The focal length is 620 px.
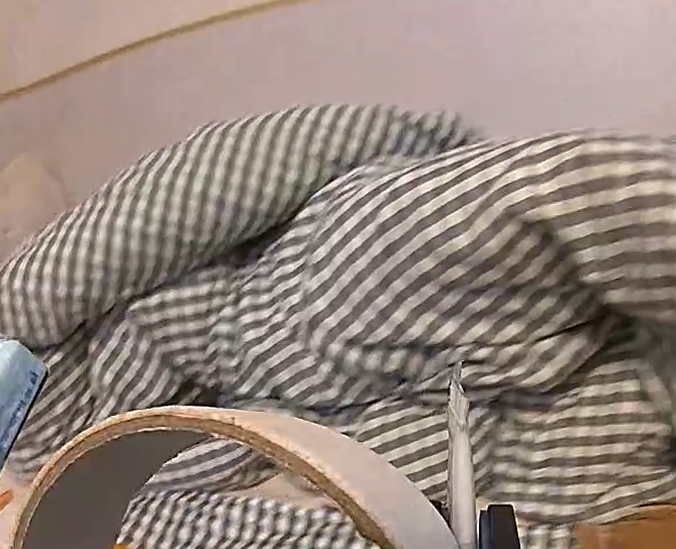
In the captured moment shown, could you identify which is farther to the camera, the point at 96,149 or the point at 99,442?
the point at 96,149

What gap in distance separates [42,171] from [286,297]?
1472mm

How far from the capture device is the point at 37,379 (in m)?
0.181

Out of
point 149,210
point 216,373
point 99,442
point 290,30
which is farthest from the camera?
point 290,30

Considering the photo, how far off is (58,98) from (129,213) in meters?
1.362

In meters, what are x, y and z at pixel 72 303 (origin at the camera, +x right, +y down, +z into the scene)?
(-0.283, 0.022, 0.620)

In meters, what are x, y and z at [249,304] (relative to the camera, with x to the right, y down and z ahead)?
(-0.095, 0.030, 0.664)

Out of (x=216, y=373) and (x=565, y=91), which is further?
(x=565, y=91)

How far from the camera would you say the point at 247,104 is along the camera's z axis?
1504mm

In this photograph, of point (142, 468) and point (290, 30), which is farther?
point (290, 30)

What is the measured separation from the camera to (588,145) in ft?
1.337

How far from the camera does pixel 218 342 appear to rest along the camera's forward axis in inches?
26.56

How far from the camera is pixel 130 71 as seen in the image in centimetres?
159.1

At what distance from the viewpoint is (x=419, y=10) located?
1.276 metres

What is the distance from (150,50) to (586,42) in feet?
3.548

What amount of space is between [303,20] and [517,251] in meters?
1.117

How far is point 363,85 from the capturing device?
4.538ft

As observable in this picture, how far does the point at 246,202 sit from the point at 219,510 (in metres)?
0.328

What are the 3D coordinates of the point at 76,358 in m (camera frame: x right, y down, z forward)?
(-0.312, 0.088, 0.688)

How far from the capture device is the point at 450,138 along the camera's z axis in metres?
0.692

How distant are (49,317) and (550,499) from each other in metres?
0.538

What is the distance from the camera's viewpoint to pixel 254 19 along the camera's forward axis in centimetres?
141.9

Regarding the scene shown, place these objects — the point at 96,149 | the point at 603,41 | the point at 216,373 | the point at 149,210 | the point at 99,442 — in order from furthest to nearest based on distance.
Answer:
the point at 96,149 → the point at 603,41 → the point at 216,373 → the point at 149,210 → the point at 99,442
